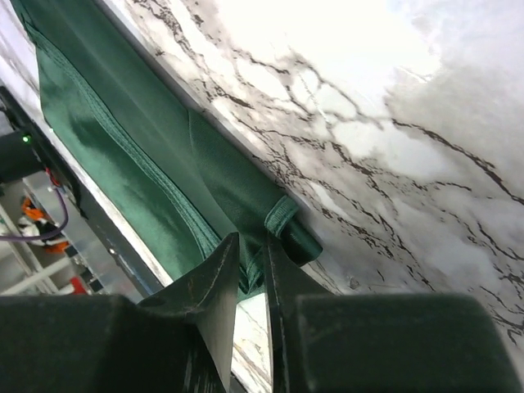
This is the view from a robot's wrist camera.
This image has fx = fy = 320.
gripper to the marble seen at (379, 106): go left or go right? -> right
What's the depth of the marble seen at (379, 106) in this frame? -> approx. 8.6 cm
